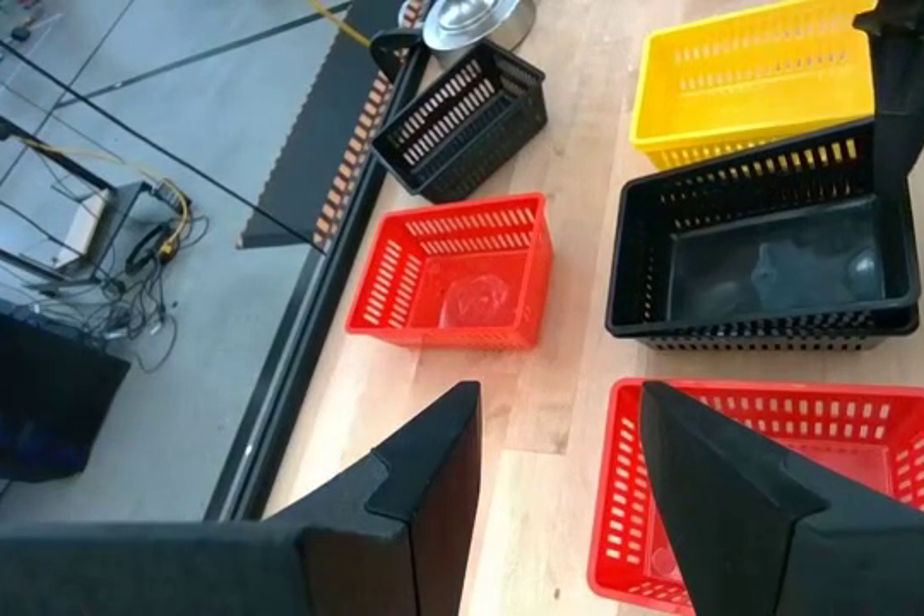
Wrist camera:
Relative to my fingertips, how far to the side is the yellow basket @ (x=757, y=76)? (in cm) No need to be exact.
Right: 18 centimeters.
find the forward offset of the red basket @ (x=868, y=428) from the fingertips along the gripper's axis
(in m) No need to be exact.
0.15 meters.
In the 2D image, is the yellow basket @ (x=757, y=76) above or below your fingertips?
Above.
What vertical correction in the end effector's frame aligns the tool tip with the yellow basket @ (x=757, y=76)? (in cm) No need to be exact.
Up: 8 centimeters.
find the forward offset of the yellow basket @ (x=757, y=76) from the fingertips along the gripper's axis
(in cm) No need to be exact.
36 centimeters.
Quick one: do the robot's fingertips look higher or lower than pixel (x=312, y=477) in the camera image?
Higher.
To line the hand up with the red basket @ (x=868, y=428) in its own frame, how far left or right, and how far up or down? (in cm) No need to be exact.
Right: 17 centimeters, down: 9 centimeters.
